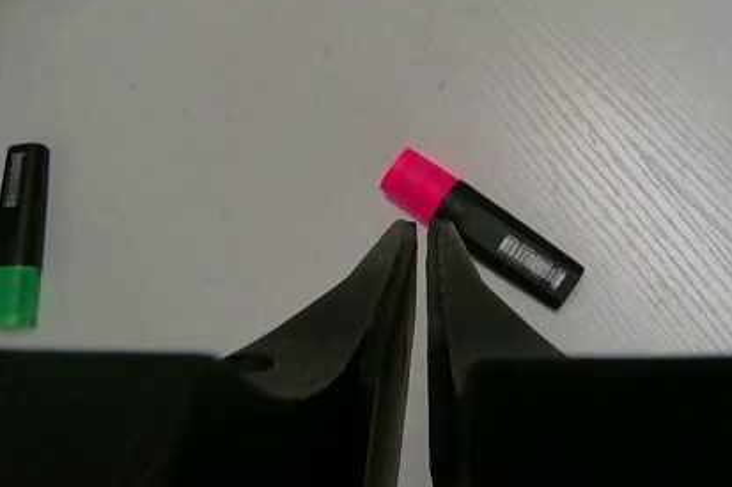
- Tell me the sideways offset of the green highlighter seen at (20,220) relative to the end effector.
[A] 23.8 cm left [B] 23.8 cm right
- [A] 23.8 cm left
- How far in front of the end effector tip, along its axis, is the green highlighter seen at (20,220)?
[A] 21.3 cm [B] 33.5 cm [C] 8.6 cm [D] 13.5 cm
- [D] 13.5 cm
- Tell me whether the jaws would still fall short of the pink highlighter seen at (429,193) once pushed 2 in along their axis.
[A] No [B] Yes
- [B] Yes
